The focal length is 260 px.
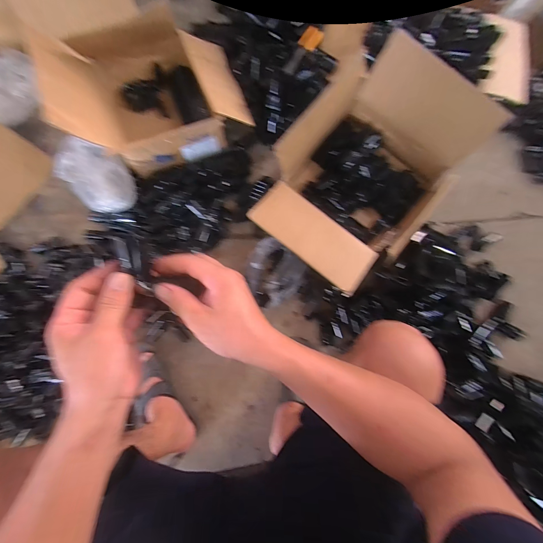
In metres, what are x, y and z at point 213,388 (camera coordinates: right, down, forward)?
(-0.160, 0.322, 0.729)

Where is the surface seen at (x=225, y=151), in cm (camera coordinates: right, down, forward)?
(-13.8, -35.9, 79.4)

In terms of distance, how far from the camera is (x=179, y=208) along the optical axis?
29.96 inches

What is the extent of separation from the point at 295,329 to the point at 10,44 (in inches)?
47.87

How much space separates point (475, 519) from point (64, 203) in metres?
1.083

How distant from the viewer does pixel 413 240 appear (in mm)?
745

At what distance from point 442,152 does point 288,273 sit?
524 mm

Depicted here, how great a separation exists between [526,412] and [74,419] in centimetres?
96.0

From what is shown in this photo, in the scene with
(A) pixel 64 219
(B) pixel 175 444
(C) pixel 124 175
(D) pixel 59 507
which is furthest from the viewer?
(A) pixel 64 219

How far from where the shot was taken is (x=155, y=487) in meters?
0.393

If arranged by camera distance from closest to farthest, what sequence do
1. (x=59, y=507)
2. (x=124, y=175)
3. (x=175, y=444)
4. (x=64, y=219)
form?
(x=59, y=507) → (x=175, y=444) → (x=124, y=175) → (x=64, y=219)

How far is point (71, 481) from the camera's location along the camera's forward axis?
0.783 ft

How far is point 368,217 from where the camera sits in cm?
75.3

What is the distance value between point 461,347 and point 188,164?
87.2 centimetres

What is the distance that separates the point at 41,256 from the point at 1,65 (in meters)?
0.605

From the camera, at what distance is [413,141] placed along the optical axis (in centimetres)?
72.9

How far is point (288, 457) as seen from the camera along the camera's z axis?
17.40 inches

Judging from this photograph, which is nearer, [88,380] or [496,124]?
[88,380]

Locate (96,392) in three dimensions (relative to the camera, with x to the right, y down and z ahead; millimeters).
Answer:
(-161, 111, 243)

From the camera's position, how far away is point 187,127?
0.672m

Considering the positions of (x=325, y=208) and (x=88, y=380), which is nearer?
(x=88, y=380)

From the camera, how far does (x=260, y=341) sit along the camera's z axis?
267 millimetres

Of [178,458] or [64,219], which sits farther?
[64,219]
